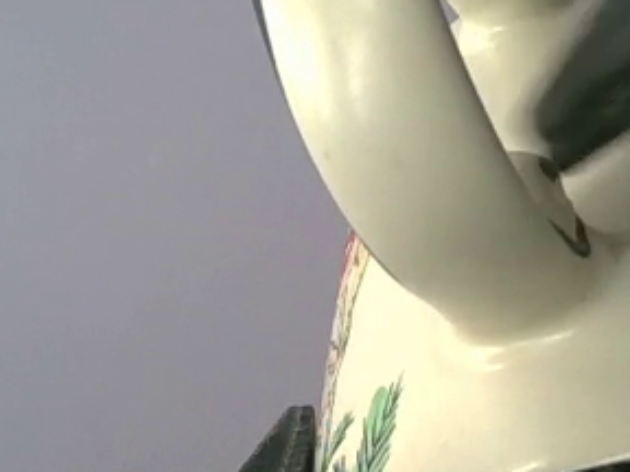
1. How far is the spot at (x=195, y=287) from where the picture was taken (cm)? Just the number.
68
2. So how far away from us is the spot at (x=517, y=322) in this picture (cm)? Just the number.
9
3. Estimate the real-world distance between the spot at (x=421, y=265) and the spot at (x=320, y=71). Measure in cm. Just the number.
2
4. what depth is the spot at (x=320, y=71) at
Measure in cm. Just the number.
8
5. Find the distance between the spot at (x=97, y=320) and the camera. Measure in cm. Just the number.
66
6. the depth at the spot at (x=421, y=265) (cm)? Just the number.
8
